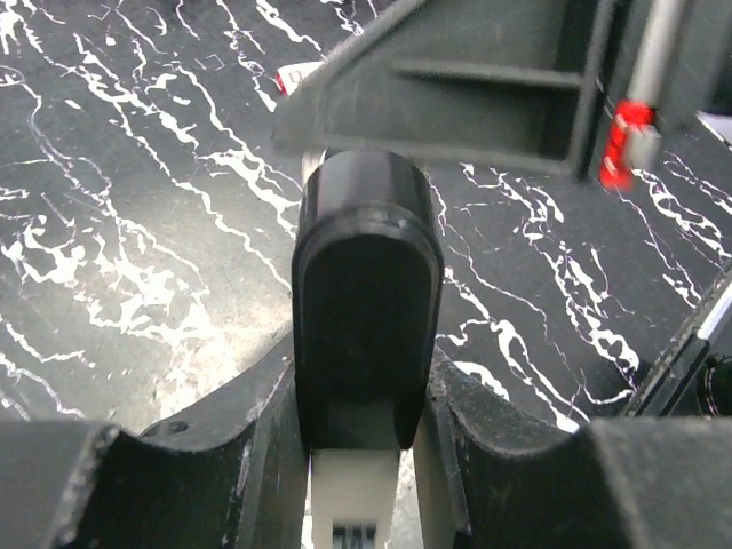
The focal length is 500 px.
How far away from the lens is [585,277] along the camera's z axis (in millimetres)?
388

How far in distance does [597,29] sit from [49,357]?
0.983ft

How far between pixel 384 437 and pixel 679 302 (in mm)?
387

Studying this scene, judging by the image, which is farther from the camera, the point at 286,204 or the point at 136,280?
the point at 286,204

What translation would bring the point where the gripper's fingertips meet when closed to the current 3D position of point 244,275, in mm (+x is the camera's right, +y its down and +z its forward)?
(-76, -19, 170)

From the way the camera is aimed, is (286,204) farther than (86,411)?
Yes

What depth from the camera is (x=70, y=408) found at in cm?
26.9

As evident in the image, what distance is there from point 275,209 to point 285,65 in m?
0.126

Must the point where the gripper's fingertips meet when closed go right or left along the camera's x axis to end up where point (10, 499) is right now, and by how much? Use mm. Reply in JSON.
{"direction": "left", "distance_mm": 21}

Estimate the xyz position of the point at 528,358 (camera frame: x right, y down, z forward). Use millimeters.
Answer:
(116, 60, 350)

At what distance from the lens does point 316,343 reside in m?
0.095

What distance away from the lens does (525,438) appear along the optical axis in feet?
0.230

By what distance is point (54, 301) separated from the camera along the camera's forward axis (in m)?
0.285

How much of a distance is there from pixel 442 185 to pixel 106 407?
0.271 m

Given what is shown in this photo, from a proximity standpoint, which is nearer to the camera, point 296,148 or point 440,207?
point 296,148

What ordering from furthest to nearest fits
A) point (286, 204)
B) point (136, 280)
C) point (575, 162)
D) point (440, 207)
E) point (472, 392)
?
point (440, 207) → point (286, 204) → point (136, 280) → point (575, 162) → point (472, 392)

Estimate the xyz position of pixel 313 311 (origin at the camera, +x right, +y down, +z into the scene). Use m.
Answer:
(-0.009, 0.007, 0.090)

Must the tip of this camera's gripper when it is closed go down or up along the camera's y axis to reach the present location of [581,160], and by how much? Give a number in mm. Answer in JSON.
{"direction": "up", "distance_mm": 48}

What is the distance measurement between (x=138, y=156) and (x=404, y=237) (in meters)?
0.302

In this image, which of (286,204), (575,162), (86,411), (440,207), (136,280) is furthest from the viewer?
(440,207)

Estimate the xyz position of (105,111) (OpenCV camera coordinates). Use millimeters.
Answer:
(-176, -110, 333)

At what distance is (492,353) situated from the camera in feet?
1.131

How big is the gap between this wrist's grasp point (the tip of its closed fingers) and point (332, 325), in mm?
59

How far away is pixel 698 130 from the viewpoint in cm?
48.3

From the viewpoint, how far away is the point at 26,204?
11.80 inches

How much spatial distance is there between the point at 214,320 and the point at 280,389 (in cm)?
22.0

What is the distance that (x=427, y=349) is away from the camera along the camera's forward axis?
9.7cm
